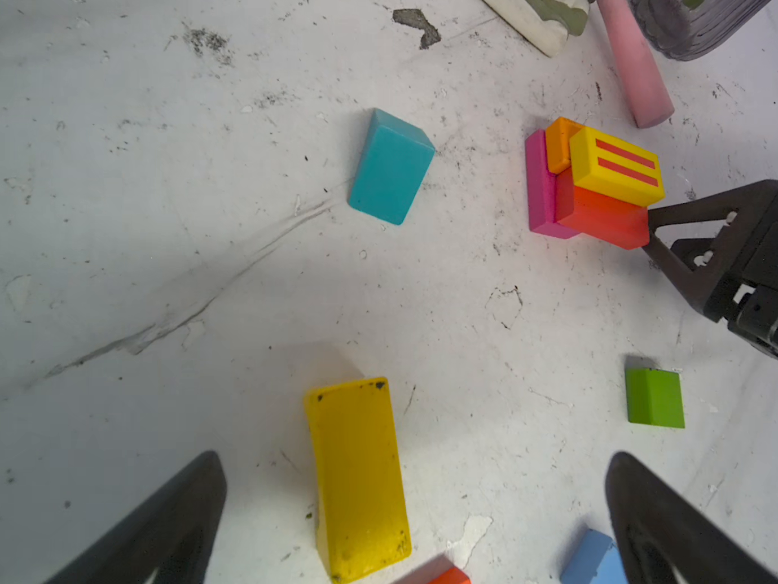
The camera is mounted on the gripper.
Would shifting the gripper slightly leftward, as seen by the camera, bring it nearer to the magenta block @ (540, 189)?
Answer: no
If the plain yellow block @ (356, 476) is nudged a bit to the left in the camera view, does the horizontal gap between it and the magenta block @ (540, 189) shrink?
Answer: no
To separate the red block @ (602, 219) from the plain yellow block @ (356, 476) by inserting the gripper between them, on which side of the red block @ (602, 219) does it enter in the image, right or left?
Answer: left
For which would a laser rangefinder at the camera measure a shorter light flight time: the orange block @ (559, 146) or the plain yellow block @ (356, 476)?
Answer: the plain yellow block
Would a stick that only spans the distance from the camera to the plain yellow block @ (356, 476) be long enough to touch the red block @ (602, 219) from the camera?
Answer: no
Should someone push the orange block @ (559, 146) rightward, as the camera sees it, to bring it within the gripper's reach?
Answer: no
